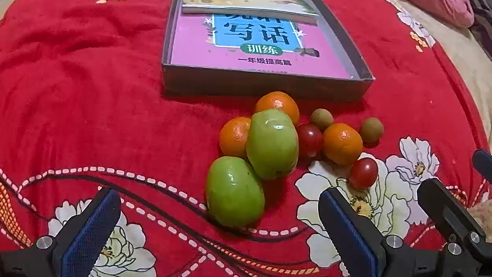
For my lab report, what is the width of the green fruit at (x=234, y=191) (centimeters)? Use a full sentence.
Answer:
The span of the green fruit at (x=234, y=191) from edge to edge is 4.1 cm.
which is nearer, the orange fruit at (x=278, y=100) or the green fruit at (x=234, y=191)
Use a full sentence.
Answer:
Between the orange fruit at (x=278, y=100) and the green fruit at (x=234, y=191), the one closer to the camera is the green fruit.
